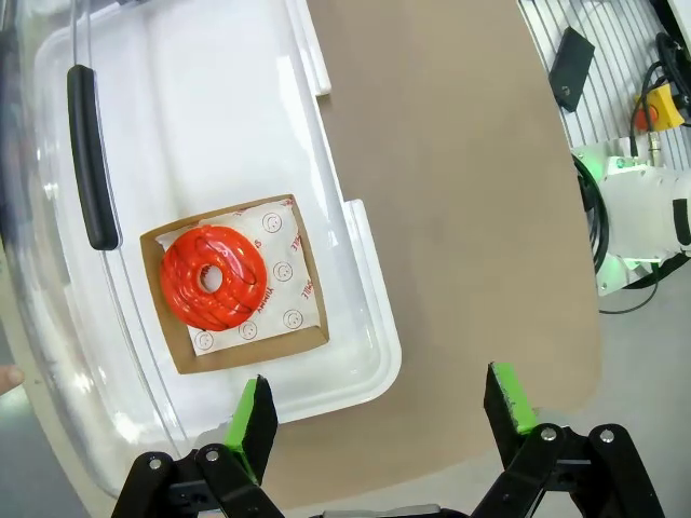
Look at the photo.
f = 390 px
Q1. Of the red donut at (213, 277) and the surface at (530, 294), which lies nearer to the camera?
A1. Looks like the red donut at (213, 277).

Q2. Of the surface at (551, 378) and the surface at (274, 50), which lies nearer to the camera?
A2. Looks like the surface at (274, 50).

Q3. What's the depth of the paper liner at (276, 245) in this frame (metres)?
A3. The paper liner at (276, 245) sits about 0.35 metres away.

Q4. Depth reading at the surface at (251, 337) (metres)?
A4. 0.35 metres from the camera.

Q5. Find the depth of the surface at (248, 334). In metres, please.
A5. The surface at (248, 334) sits about 0.35 metres away.

